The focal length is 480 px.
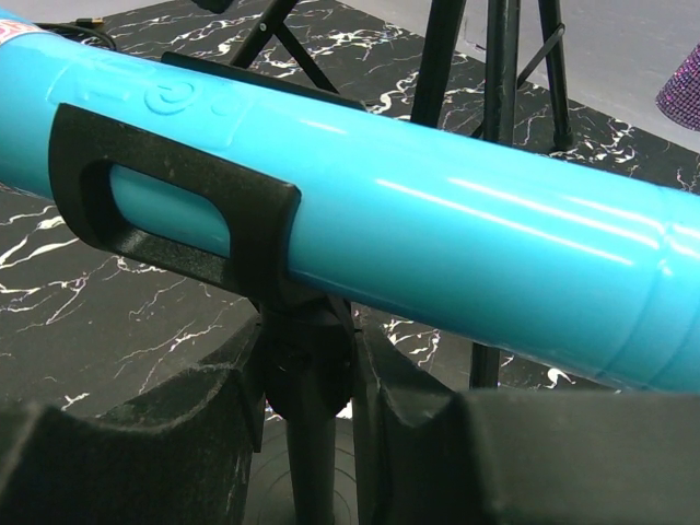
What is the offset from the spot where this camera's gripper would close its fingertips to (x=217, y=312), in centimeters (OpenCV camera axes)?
(-7.5, 1.3, 15.9)

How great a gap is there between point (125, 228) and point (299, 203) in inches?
1.51

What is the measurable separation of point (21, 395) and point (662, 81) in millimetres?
625

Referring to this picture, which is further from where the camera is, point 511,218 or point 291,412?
point 291,412

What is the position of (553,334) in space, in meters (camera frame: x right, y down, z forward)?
(0.029, 0.010, 0.069)

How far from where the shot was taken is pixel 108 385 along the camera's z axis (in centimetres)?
26.6

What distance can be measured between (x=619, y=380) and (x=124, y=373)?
270 mm

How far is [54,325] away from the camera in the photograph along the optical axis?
0.291 meters

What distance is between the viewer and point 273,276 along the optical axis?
77 millimetres

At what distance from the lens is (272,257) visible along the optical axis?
0.246 ft

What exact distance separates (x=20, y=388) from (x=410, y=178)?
285mm

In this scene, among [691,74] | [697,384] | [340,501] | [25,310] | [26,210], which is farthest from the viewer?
[26,210]

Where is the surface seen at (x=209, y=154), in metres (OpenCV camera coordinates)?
(-0.022, -0.017, 0.075)

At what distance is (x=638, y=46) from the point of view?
506 mm

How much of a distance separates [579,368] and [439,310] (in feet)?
0.075

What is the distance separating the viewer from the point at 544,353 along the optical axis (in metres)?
0.073

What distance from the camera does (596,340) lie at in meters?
0.068

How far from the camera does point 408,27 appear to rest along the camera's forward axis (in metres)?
0.669

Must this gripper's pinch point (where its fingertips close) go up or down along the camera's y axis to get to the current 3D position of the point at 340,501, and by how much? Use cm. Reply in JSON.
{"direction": "down", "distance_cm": 10.0}

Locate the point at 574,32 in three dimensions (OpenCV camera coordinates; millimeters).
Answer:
(254, -260, 543)

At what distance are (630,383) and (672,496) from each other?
0.147 ft

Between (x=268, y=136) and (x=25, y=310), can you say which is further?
(x=25, y=310)

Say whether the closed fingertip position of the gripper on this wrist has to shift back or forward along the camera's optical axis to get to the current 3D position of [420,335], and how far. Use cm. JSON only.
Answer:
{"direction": "forward", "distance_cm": 16.0}

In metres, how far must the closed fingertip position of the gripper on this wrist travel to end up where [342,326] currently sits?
0.041

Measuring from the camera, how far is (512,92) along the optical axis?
0.204 m

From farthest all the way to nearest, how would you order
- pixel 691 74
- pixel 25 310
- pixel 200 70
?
pixel 25 310 > pixel 691 74 > pixel 200 70

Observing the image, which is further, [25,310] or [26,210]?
[26,210]
